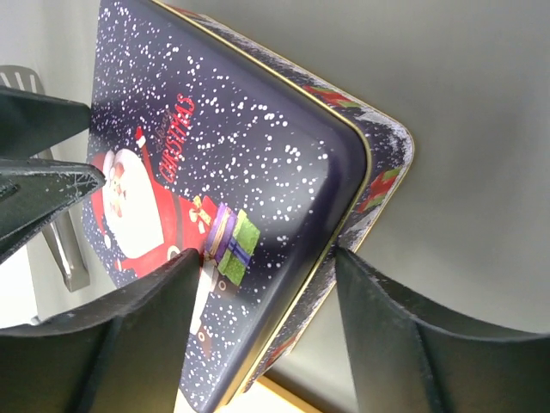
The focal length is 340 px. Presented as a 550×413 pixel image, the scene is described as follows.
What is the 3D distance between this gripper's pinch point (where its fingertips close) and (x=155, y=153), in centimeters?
7.1

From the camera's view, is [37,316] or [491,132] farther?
[37,316]

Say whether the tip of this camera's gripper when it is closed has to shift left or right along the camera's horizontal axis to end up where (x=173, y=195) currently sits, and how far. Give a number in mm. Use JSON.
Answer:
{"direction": "left", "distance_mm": 43}

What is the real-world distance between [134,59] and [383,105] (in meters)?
0.118

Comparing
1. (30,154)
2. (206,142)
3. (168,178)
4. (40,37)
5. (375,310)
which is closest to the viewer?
(375,310)

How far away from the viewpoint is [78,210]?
0.398 m

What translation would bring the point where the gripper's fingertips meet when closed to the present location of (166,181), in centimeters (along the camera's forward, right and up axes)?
(0.7, -4.7, 3.3)

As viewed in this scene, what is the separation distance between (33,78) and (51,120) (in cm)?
25.4

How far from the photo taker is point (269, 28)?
0.578 ft

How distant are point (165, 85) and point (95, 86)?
0.072 metres

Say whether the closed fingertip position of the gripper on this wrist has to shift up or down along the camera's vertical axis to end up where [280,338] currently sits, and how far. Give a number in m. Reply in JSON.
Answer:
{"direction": "down", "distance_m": 0.039}

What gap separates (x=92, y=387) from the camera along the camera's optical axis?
62 millimetres

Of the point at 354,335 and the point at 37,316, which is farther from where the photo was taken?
the point at 37,316

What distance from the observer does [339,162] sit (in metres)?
0.099

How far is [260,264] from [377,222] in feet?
0.220

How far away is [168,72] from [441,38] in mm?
111

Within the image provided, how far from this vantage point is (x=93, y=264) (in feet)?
1.336

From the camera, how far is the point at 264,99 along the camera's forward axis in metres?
0.113

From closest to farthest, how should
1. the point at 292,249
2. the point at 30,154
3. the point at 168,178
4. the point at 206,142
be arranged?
1. the point at 292,249
2. the point at 206,142
3. the point at 168,178
4. the point at 30,154

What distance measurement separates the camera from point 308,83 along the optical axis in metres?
0.127

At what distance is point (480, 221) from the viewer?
133mm

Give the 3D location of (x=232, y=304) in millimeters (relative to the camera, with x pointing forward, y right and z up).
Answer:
(137, -17, -39)

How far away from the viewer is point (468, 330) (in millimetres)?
62

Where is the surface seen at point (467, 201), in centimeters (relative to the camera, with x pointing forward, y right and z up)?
(13.5, 7.7, 0.3)

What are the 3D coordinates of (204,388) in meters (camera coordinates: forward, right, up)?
(0.159, -0.034, -0.085)

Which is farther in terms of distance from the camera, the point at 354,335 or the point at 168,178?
the point at 168,178

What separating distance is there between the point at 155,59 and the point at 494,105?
0.138m
